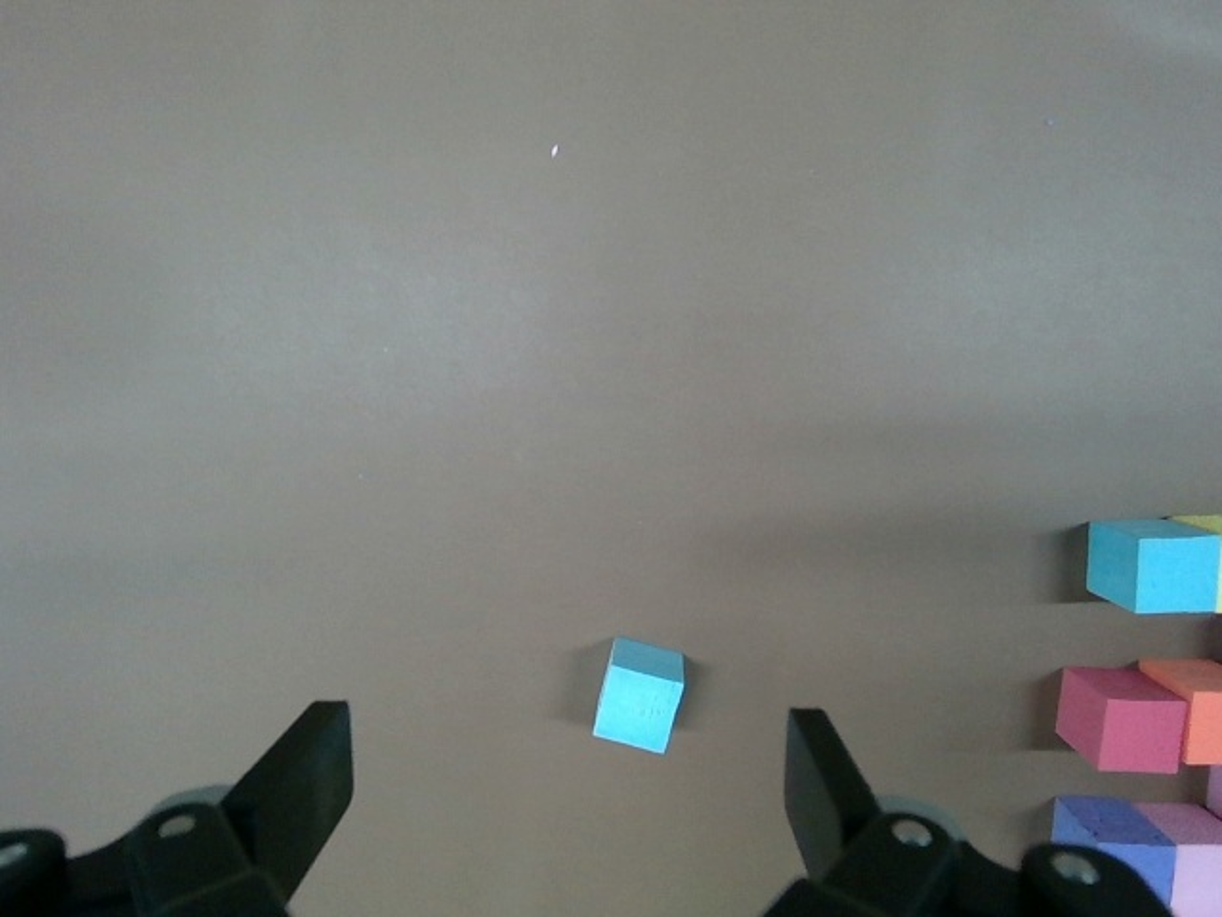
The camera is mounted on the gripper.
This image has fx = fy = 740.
Query: What's the distance to the pink block @ (1121,721) from the camera position, in millimeters?
Result: 565 mm.
Query: What's the distance to the light blue block @ (642,682) from the camera position, in millimeters?
Result: 574 mm.
Query: What's the distance to the blue cube @ (1100,822) from the camera position, in millimeters?
Result: 602 mm.
Query: What does the light blue block @ (642,682) measure across, in millimeters?
Result: 59 mm.
